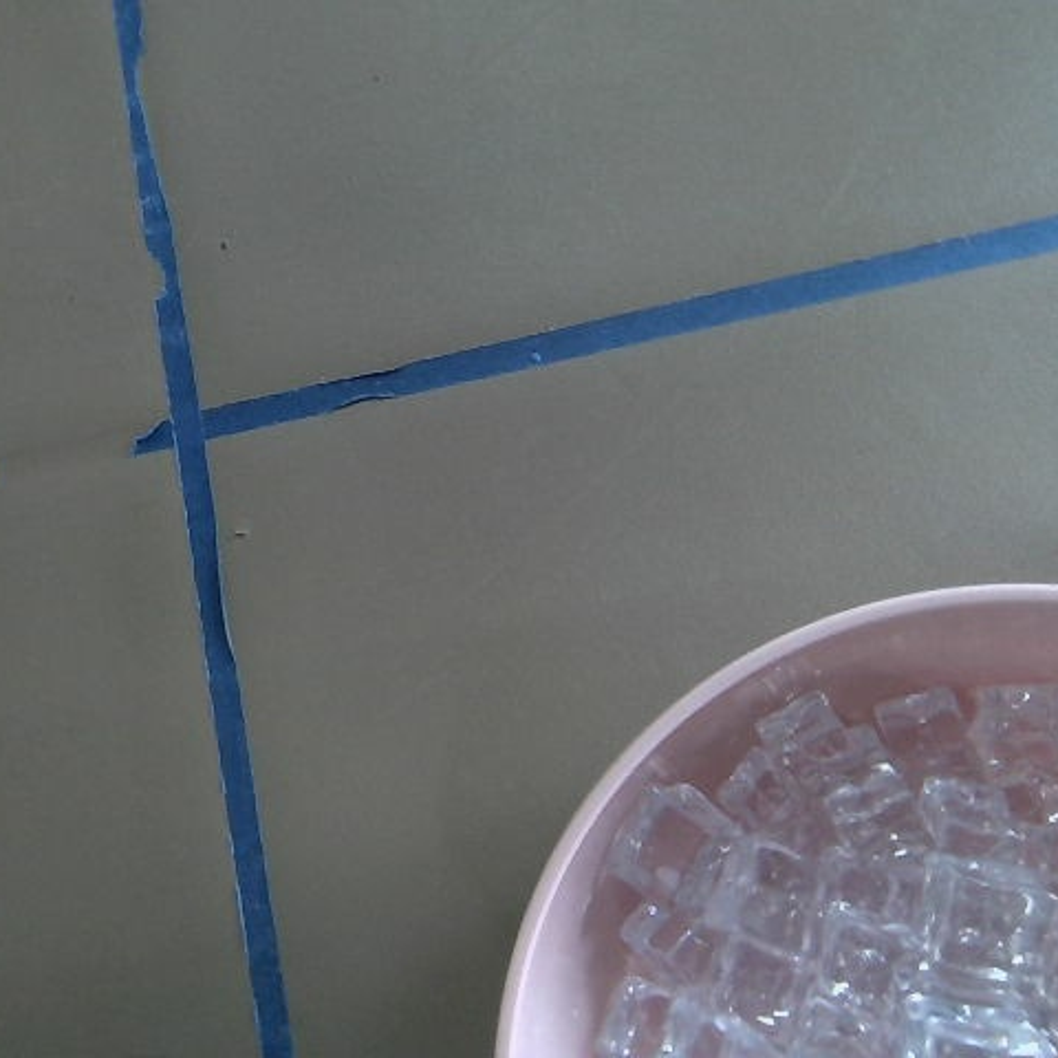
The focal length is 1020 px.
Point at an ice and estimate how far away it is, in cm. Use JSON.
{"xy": [671, 847], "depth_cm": 25.5}
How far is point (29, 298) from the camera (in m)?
0.35
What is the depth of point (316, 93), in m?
0.34
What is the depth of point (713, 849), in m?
0.25
